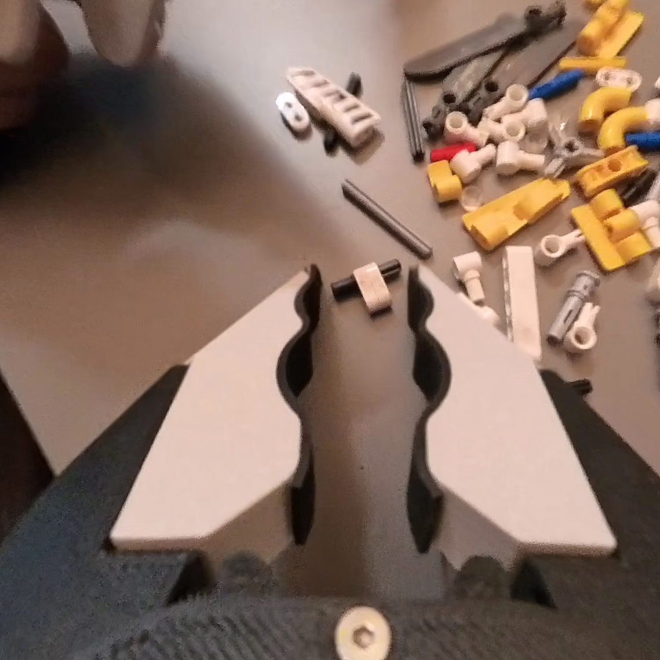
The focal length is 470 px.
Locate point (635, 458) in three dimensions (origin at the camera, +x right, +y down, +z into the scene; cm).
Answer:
(4.9, 2.0, 7.2)

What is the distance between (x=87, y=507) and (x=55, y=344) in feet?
0.360

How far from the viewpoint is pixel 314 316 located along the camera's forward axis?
0.424ft

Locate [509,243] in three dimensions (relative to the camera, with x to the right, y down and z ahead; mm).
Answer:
(61, -30, 152)

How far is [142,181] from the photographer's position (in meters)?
0.174

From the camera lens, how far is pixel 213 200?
169 millimetres

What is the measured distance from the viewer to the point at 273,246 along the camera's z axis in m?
0.162

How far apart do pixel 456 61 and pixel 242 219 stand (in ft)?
0.320

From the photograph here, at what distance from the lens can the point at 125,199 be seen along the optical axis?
17.3 centimetres

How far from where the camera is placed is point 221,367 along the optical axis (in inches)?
3.76

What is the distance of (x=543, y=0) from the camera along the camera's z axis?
172 mm

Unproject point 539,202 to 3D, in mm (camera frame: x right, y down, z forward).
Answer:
(68, -42, 145)

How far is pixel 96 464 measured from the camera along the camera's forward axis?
0.077 metres

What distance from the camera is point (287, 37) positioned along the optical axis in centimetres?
18.2
